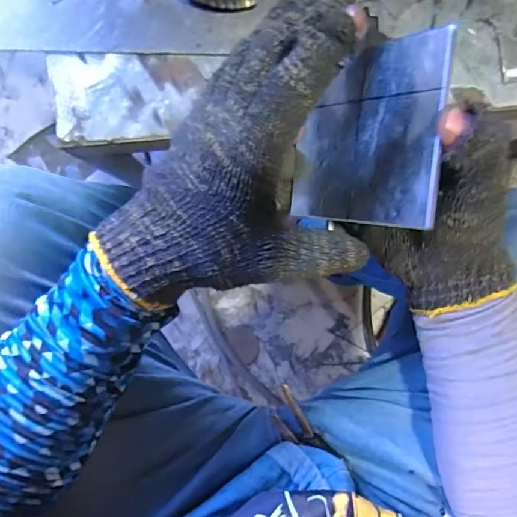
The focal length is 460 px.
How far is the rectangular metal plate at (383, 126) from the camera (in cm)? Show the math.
Opposite edges: (386, 38), (364, 224)
Actual span ≈ 11.0 cm
Apparent span = sqrt((386 - 364)^2 + (224 - 38)^2) = 187 px
Depth = focal length * actual span / apparent span = 460 * 11.0 / 187 = 27.1 cm
